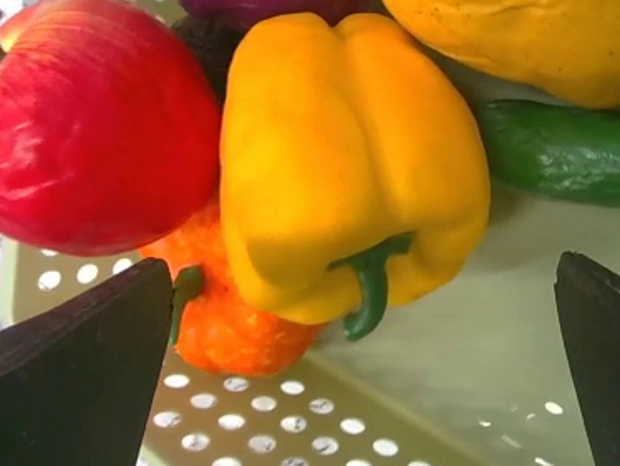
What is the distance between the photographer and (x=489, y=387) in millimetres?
226

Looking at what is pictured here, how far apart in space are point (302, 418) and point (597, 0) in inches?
6.78

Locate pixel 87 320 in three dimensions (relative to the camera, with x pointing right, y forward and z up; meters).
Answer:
(-0.035, 0.111, -0.014)

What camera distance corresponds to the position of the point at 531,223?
0.677 ft

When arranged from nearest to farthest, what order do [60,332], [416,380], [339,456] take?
[60,332] < [339,456] < [416,380]

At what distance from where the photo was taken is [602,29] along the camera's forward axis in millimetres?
138

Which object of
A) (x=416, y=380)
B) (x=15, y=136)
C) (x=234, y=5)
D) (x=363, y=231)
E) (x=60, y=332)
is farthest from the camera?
(x=416, y=380)

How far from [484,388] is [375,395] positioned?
0.05 meters

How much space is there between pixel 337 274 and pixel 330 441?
89mm

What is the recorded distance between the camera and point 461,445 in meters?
0.24

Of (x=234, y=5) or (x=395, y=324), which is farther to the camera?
(x=395, y=324)

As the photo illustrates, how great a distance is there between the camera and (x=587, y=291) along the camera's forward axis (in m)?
0.12

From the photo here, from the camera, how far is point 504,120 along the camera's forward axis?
177 mm

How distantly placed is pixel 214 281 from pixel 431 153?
100mm

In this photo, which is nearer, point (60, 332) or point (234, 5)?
point (60, 332)

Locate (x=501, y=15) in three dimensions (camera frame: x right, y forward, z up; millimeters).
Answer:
(44, 144, 50)

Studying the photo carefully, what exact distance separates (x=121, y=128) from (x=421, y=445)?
0.488 ft

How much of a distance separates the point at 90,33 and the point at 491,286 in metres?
0.15

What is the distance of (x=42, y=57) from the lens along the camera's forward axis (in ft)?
0.57

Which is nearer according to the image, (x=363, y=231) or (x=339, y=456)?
(x=363, y=231)

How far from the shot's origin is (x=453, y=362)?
23.4 cm

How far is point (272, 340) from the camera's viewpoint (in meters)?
0.22

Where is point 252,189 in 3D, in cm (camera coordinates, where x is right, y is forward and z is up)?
(-1.3, 15.9, 1.1)
